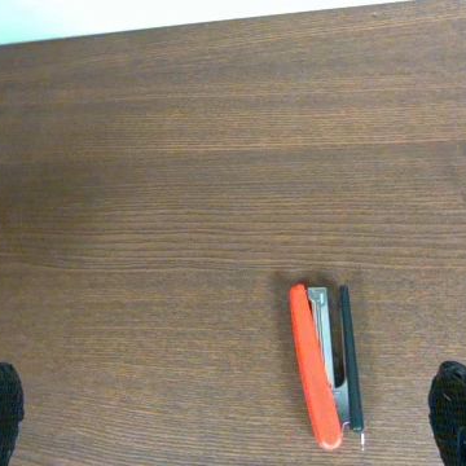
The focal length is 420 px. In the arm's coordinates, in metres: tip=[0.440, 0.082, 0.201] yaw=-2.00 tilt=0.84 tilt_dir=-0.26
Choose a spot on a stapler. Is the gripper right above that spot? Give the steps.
Stapler: at (324, 365)
Going straight down, the gripper lands at: (284, 390)
Gap right in the image ≈ 0.027 m
Gap up in the image ≈ 0.015 m
Image right, in the arm's axes = (cos(yaw), sin(yaw)) = (cos(-2.00), sin(-2.00)) = (-0.416, -0.909)
Image up, in the arm's axes = (-sin(yaw), cos(yaw)) = (0.909, -0.416)
Move = gap right × image right + gap up × image up = 0.027 × (-0.416, -0.909) + 0.015 × (0.909, -0.416) = (0.002, -0.031) m
New position = tip + move = (0.440, 0.082) + (0.002, -0.031) = (0.442, 0.051) m
Distance to move = √(0.002² + (-0.031)²) = 0.031 m
Lined up (within 0.02 m)? 0.031 ≥ 0.02, so no
